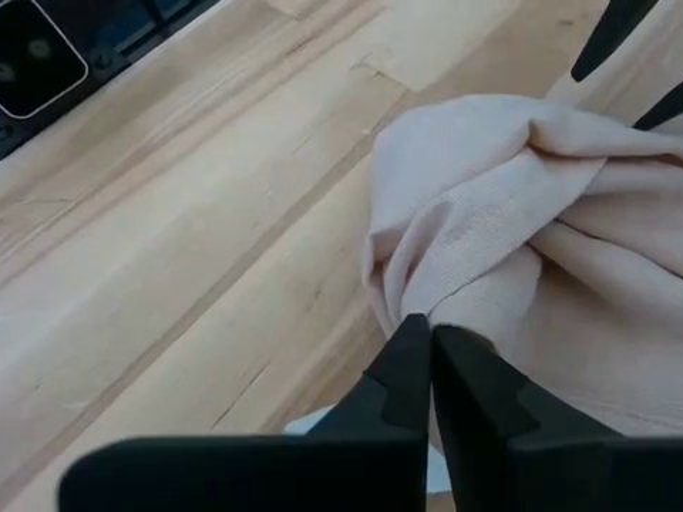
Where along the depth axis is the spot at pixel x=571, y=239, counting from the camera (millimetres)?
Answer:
150 millimetres
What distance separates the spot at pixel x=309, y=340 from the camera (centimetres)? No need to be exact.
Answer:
17 centimetres
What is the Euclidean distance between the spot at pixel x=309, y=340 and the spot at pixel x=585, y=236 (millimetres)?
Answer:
106 millimetres
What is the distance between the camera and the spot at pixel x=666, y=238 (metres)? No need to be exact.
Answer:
0.15 metres
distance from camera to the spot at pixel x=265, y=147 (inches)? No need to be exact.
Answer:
9 inches
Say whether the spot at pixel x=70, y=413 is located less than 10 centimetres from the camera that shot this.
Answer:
no
